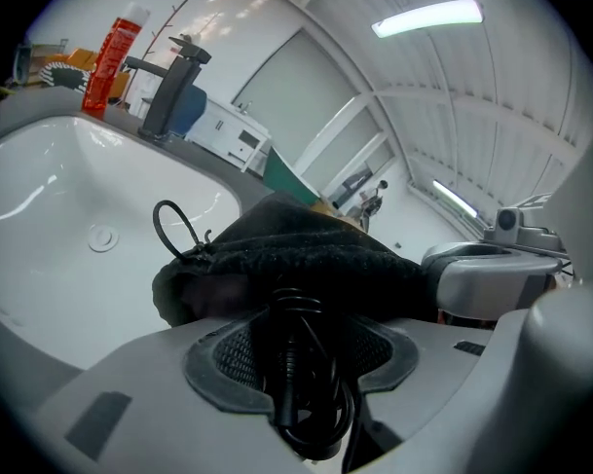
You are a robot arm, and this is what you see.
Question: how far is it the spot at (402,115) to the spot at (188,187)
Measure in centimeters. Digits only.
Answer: 381.9

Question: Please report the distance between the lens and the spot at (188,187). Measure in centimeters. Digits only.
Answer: 22.0

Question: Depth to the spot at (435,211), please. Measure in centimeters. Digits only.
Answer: 328.2

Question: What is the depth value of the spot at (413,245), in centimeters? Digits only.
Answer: 357.8

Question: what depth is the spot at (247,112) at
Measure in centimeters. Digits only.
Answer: 197.2

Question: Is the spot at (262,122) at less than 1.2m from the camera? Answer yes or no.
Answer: No.

